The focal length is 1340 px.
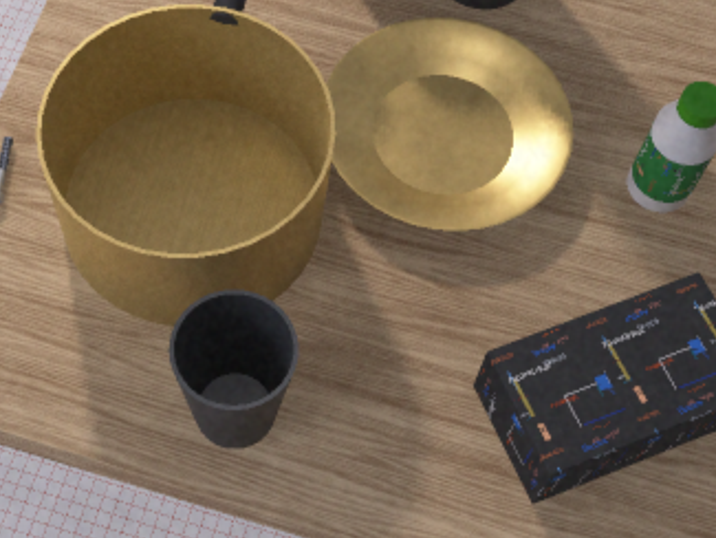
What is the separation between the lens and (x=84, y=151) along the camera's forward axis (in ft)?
3.269

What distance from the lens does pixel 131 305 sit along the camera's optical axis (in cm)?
92.9

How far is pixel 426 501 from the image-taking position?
90.4 centimetres

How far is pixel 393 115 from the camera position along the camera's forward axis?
1032mm

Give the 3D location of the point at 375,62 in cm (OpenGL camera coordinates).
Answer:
(1.3, 16.0, -104.0)

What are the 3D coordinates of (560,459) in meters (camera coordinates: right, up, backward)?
(0.125, -0.118, -0.858)

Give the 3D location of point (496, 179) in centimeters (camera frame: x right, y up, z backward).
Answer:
(10.3, 6.7, -101.2)

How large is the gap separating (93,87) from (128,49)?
0.123 feet

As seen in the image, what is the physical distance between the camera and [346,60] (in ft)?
3.374

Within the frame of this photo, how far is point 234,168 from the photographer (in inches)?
39.41

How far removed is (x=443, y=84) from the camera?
1048mm

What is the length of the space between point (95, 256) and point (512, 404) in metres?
0.289

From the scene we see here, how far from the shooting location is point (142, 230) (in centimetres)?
97.2

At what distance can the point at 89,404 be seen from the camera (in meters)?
0.915
